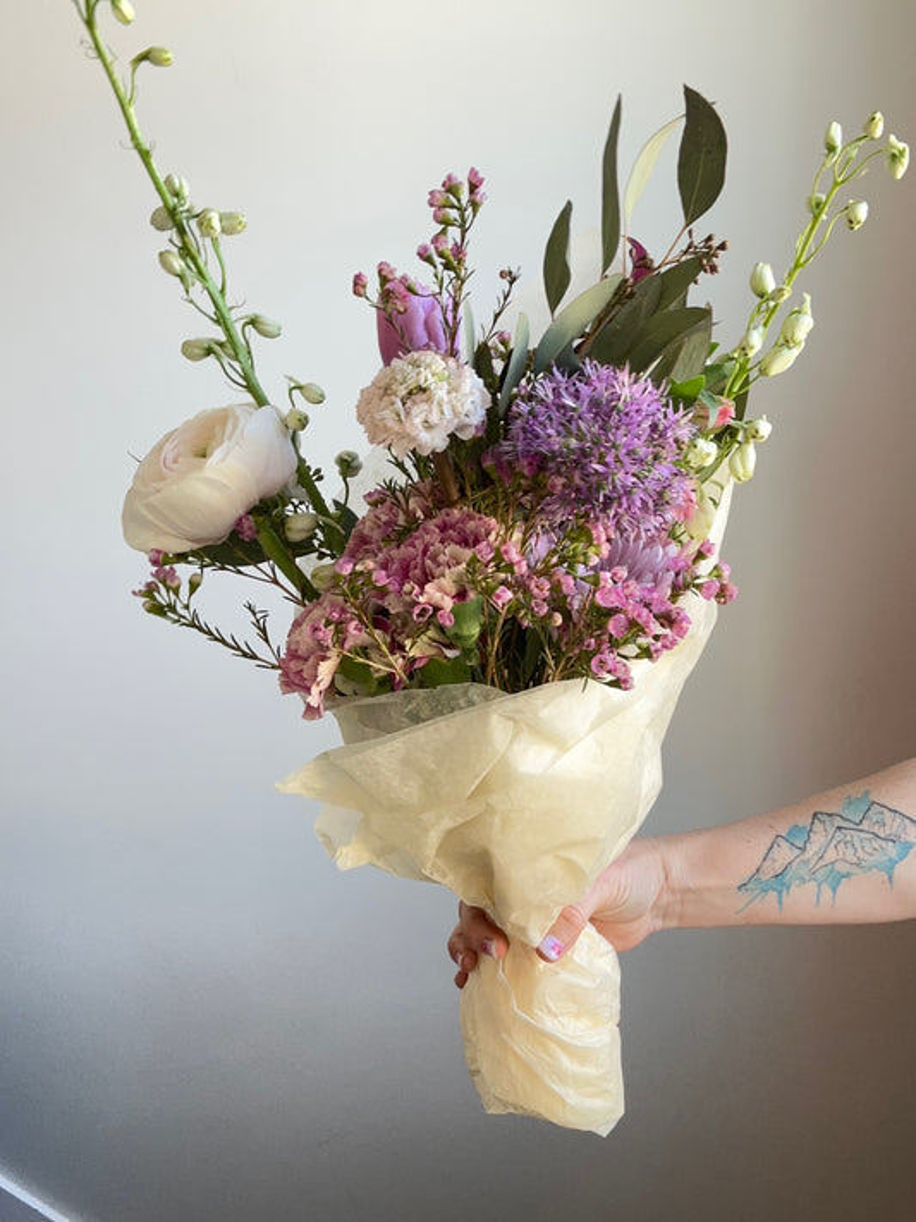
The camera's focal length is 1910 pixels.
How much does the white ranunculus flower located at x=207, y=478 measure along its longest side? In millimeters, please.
97
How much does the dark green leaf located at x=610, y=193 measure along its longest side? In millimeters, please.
91
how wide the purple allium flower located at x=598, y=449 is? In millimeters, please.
94
